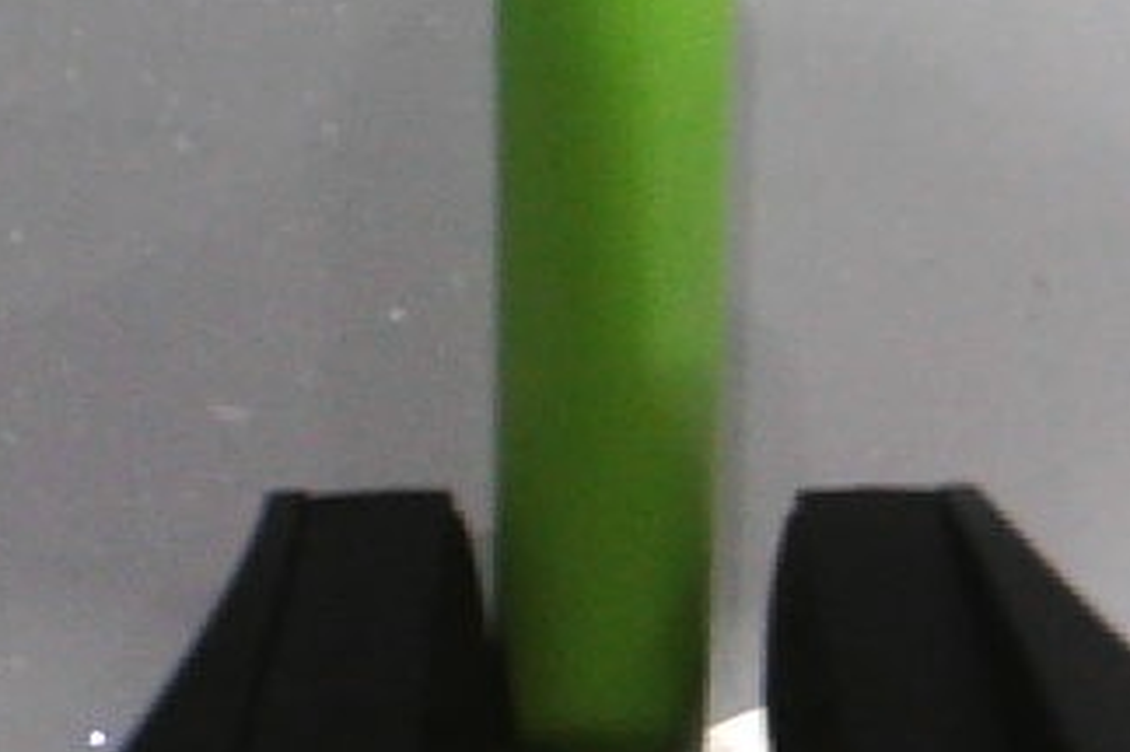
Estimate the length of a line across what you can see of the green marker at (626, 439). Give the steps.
Real span: about 1.4 cm
Endpoints: (497, 438), (720, 440)
Apparent span = sqrt((720 - 497)^2 + (440 - 438)^2) = 223 px
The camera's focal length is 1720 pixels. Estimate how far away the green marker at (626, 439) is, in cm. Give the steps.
Distance from the camera = focal length * real span / apparent span = 1720 * 1.4 / 223 = 10.8 cm
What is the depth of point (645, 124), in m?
0.100
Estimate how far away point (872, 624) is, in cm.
9.6
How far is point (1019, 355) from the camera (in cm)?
12.5
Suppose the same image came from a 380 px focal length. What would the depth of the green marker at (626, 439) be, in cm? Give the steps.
Distance from the camera = focal length * real span / apparent span = 380 * 1.4 / 223 = 2.4 cm
